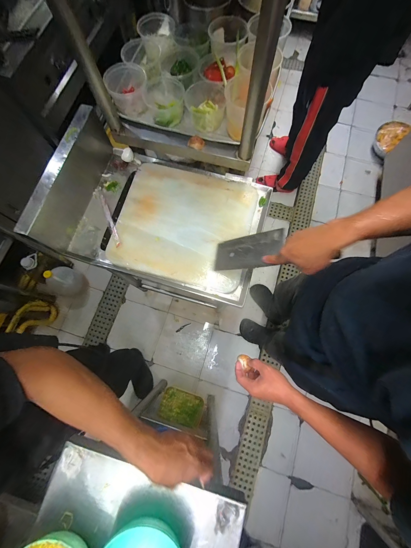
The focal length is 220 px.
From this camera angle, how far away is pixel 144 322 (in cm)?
137.1

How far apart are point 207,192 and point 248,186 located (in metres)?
0.14

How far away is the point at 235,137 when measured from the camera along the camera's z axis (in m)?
0.61

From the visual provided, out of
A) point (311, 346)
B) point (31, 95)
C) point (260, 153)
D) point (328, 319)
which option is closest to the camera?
point (328, 319)

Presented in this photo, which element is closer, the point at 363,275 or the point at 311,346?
the point at 363,275

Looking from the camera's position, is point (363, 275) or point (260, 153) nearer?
point (363, 275)

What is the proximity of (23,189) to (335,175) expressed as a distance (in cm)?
202.7

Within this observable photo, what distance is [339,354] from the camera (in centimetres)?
37.3

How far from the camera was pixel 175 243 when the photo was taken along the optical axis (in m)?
0.64

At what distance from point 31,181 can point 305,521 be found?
2181 millimetres

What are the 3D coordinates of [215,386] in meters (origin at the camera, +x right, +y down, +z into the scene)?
(0.053, 0.630, 1.228)

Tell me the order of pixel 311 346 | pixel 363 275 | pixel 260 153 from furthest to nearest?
pixel 260 153, pixel 311 346, pixel 363 275

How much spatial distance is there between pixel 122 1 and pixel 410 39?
207.6 centimetres

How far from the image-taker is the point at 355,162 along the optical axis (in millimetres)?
1578

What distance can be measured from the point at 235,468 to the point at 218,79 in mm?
1619

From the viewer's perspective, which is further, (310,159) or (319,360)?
(310,159)

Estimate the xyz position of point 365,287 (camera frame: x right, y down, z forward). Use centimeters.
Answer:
(24.8, 2.1, 33.9)

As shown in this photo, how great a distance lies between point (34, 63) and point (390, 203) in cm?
155.2

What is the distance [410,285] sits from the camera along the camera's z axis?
25.1 cm

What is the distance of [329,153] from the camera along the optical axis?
162.1cm

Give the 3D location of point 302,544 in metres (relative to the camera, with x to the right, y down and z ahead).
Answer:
(0.453, 1.266, 1.028)

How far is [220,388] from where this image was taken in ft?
4.02

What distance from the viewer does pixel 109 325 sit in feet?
4.35
